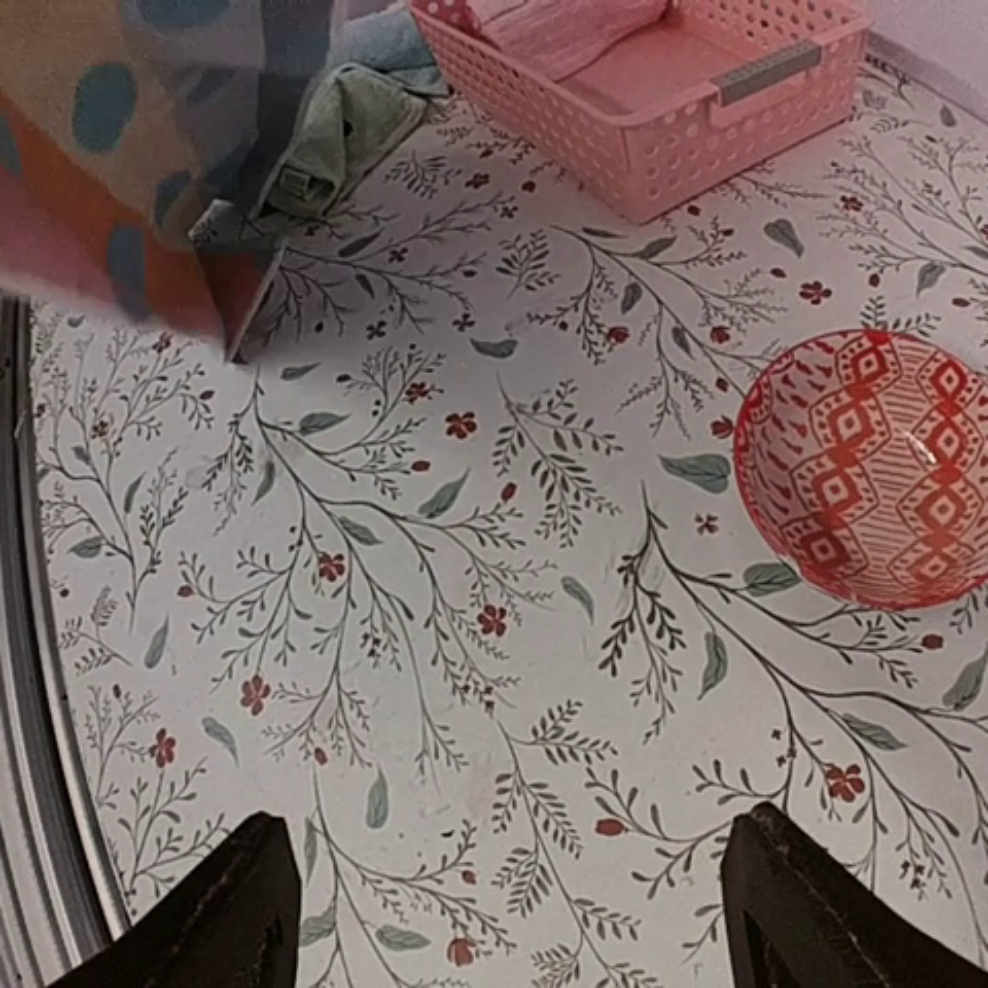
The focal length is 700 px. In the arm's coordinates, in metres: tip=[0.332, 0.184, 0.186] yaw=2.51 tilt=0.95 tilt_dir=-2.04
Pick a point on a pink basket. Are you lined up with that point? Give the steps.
Pink basket: pixel (711, 91)
Where the gripper would land if lowered straight down: (619, 836)
Offset right in the image ≈ 0.094 m
Offset up in the image ≈ 0.328 m
Image right, in the arm's axes = (cos(yaw), sin(yaw)) = (cos(2.51), sin(2.51)) = (-0.807, 0.590)
Image up, in the arm's axes = (-sin(yaw), cos(yaw)) = (-0.590, -0.807)
Move = offset right · image right + offset up · image up = 0.094 · (-0.807, 0.590) + 0.328 · (-0.590, -0.807) = (-0.269, -0.209) m
New position = tip + move = (0.332, 0.184) + (-0.269, -0.209) = (0.063, -0.025) m
Length of the move = √((-0.269)² + (-0.209)²) = 0.341 m
Lined up (within 0.02 m)? 0.341 ≥ 0.02, so no
